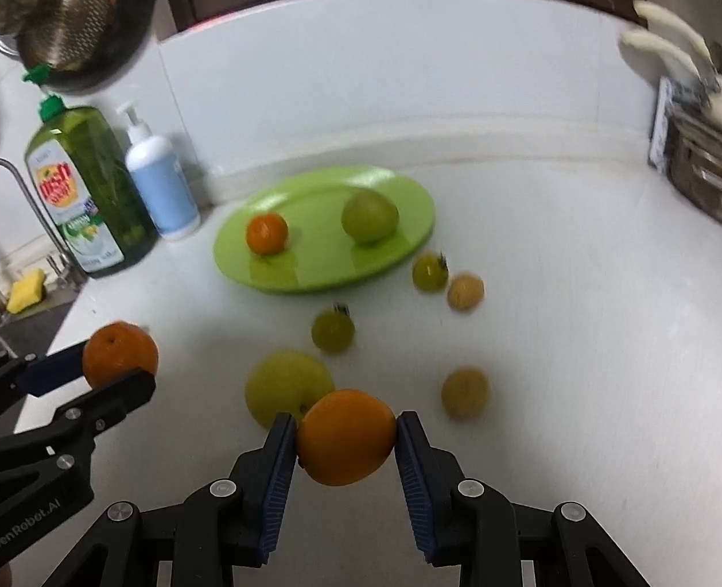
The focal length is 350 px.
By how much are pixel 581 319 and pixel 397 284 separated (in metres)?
0.150

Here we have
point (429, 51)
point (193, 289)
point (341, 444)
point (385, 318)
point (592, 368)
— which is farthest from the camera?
point (429, 51)

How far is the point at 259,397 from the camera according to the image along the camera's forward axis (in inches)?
6.85

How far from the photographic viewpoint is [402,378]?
8.59 inches

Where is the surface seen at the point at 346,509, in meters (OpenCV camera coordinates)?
(-0.007, 0.112, 0.160)

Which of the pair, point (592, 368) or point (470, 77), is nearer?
point (592, 368)

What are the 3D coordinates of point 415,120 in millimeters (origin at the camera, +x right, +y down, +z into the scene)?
(73, -229, 425)

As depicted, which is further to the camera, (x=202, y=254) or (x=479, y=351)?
(x=202, y=254)

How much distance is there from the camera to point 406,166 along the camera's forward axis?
451 mm

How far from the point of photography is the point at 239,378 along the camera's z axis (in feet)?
0.769

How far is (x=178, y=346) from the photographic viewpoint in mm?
266

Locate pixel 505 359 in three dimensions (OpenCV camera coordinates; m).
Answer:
(0.095, 0.042, 0.217)

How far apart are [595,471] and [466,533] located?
0.147 m

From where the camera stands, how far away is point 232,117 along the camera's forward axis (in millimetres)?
395

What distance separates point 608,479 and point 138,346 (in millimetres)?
262

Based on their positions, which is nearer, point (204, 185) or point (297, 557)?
point (297, 557)

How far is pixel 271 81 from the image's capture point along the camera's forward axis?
371mm

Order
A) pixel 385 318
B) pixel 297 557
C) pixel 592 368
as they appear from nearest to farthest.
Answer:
pixel 297 557
pixel 592 368
pixel 385 318

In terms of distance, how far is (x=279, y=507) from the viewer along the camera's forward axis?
79mm

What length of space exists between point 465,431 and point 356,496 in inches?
2.80

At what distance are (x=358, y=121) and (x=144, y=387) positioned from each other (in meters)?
0.399

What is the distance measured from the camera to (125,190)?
0.348 m

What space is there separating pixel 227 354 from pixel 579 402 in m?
0.249
